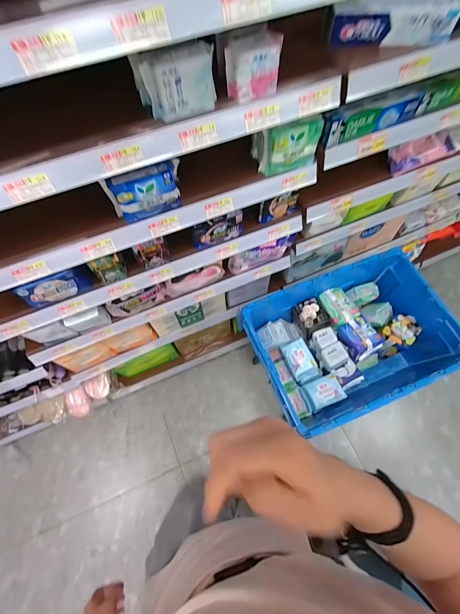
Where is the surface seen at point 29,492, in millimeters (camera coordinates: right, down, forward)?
(-1002, 927, 1467)

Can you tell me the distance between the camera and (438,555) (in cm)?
31.1

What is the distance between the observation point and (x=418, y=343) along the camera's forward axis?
1037mm

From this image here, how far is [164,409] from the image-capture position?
153.8cm

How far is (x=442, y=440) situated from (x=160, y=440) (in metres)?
1.394

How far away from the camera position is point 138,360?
131.6cm

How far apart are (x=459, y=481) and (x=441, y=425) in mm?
238

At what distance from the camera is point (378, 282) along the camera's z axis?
1112mm

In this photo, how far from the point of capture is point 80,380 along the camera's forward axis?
1170 millimetres

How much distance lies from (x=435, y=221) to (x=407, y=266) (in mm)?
505

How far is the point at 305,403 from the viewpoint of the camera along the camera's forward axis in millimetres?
991

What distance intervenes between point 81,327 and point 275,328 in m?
0.626

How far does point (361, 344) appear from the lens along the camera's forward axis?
0.959m

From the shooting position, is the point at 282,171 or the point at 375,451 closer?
the point at 282,171

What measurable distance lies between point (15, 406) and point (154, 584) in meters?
1.070

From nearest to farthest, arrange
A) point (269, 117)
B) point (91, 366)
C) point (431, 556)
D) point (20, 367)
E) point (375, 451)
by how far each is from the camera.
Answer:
point (431, 556) < point (269, 117) < point (20, 367) < point (91, 366) < point (375, 451)

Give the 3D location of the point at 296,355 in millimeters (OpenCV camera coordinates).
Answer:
(222, 162, 989)

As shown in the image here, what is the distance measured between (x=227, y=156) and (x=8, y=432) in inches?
60.61

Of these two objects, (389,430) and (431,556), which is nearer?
(431,556)

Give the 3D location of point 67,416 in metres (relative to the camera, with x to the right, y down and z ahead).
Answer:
(-0.738, 0.496, 1.336)

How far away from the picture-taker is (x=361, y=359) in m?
0.968

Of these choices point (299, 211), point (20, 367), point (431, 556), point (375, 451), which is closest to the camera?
point (431, 556)

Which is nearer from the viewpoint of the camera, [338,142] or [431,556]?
[431,556]
